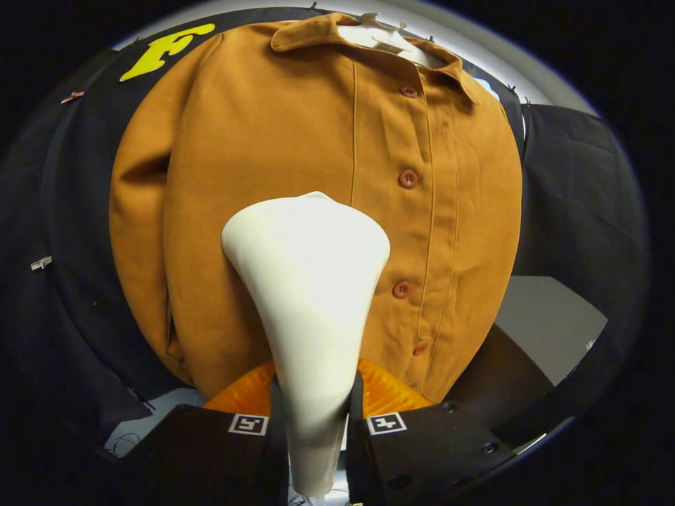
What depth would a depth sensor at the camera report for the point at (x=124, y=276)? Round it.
roughly 5 inches
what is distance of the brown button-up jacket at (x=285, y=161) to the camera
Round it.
roughly 5 inches
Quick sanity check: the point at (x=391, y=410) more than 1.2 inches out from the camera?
yes
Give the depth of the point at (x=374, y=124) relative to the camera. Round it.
roughly 6 inches
